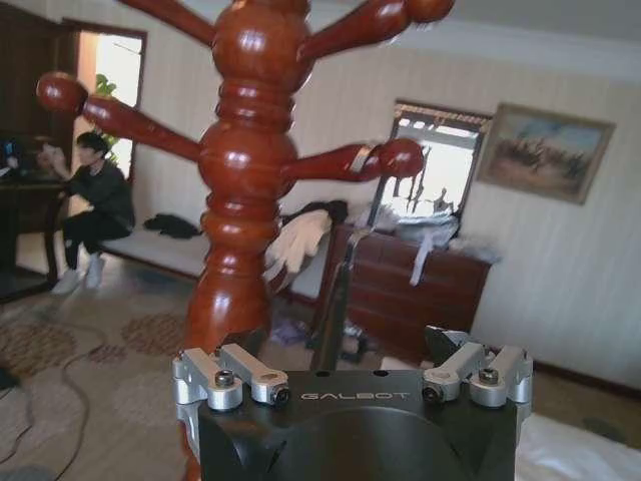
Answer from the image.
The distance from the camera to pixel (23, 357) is 2.12 metres.
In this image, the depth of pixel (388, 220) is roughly 3.00 metres.
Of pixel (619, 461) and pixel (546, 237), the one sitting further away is pixel (546, 237).
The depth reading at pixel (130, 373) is 2.18 metres.
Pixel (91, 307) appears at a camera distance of 2.80 metres.
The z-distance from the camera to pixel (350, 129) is 3.34 metres.
